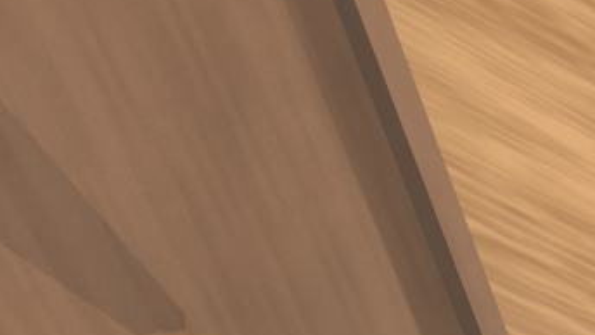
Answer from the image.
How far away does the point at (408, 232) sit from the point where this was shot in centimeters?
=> 15.3cm.
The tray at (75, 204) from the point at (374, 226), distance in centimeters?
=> 6.4cm.
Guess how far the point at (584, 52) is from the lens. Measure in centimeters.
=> 15.4cm.
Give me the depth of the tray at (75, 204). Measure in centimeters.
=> 14.0cm.
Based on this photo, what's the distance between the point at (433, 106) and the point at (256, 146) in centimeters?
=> 3.9cm.
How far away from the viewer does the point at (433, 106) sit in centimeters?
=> 15.1cm.
